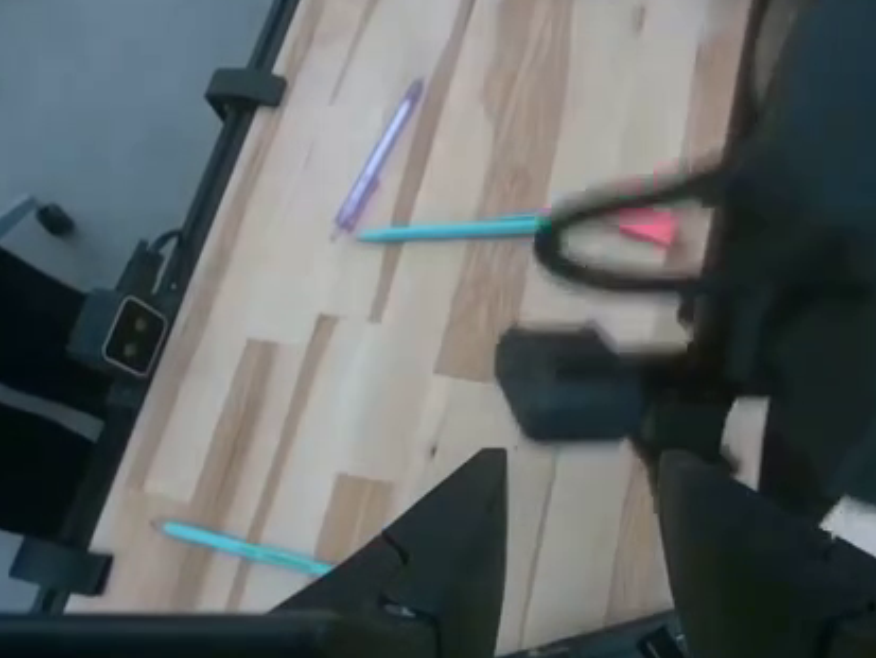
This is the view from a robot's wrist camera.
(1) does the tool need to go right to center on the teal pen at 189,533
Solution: no
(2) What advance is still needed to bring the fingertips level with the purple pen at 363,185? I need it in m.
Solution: Approximately 0.410 metres.
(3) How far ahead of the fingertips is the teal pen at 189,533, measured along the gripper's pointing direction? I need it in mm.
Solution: 261 millimetres along the approach axis.
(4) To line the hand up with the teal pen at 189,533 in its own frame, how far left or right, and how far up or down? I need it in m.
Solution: You'd move 0.214 metres to the left and 0.194 metres down.
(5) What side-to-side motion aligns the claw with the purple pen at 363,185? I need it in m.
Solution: About 0.123 metres to the left, I think.
